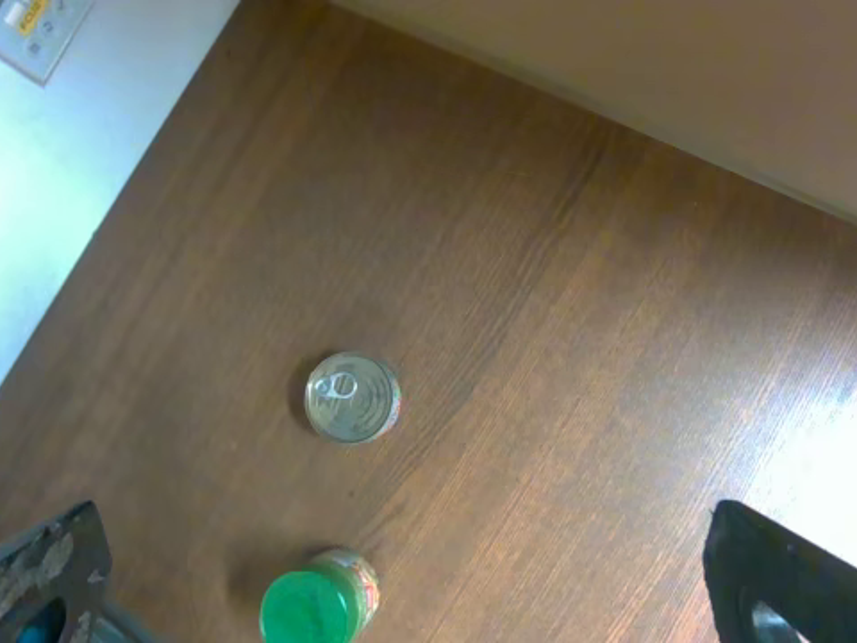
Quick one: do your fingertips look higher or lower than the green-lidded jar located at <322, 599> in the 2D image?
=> Higher.
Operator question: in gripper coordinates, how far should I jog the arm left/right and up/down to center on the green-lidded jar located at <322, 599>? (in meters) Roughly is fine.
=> Left by 0.06 m; down by 0.27 m.
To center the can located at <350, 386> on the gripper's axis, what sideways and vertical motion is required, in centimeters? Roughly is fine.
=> Left by 5 cm; down by 18 cm.
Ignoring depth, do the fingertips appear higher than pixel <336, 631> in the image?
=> Yes.
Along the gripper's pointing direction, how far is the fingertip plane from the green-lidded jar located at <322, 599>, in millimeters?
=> 210 mm.
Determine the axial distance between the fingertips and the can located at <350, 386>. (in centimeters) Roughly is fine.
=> 34 cm.
